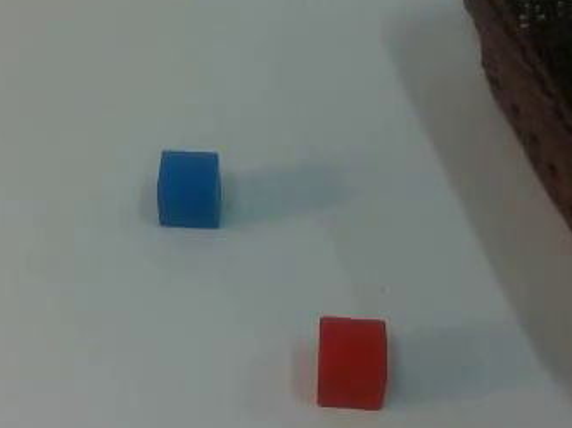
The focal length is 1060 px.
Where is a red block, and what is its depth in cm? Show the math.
Position in the image: (353, 365)
Opposite edges: (352, 318), (352, 408)
Size in pixels = 408 - 318 = 90 px
True size ≈ 3.9 cm
Depth = focal length · true size / size in pixels = 1060 · 3.9 / 90 = 45.9 cm
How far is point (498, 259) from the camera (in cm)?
52.3
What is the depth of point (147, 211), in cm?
54.3
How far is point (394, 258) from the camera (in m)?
0.523
